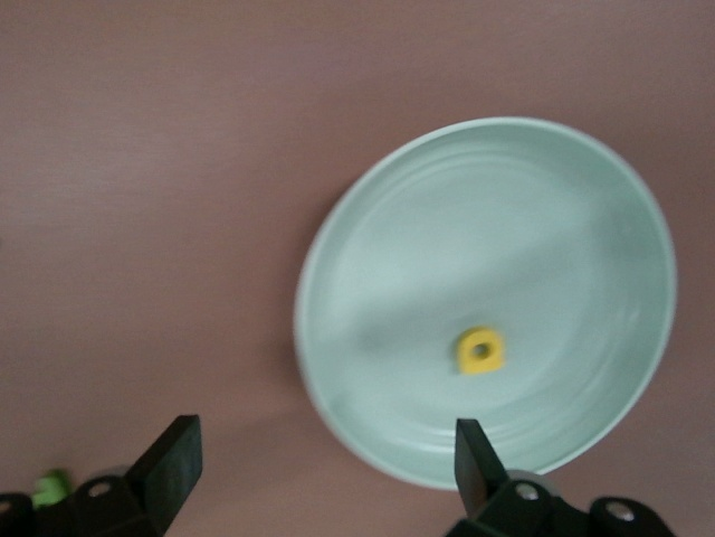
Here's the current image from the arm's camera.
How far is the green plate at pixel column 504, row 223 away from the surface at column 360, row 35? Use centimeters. about 12.0 cm
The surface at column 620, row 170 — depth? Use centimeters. about 21.0 cm
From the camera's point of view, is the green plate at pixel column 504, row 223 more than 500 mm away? no
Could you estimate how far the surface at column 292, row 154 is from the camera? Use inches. about 8.6 in
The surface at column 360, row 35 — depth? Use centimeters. about 20.9 cm
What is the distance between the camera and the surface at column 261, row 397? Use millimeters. about 248 mm
